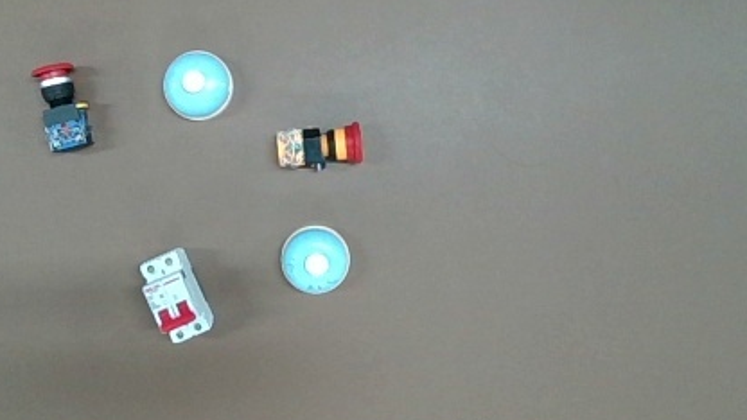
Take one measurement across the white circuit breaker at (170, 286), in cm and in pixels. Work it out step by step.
True span ≈ 7.6 cm
Endpoints: (158, 258), (192, 337)
Span in pixels = √((192 - 158)² + (337 - 258)²) = 86 px
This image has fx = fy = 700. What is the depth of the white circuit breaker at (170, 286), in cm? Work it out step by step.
Depth = focal length × true span / span in pixels = 700 × 7.6 / 86 = 61.9 cm
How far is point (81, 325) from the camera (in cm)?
66.2
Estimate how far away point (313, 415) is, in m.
0.665
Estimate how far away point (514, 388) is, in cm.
66.3
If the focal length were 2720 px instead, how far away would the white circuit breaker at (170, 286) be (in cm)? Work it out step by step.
Depth = focal length × true span / span in pixels = 2720 × 7.6 / 86 = 240.4 cm
